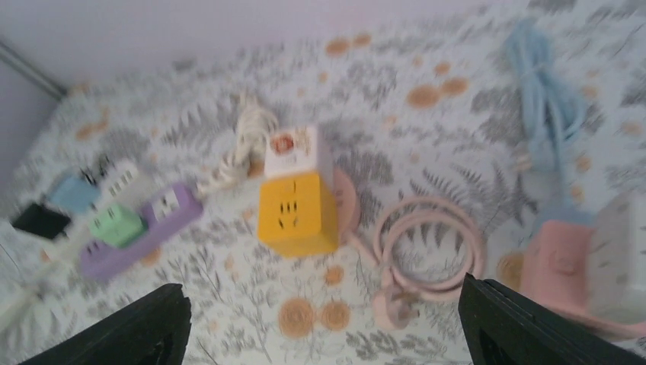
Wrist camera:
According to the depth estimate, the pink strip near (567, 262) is 8 in from the camera.
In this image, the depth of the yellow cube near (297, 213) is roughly 11 in.
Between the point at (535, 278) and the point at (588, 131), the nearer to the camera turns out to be the point at (535, 278).
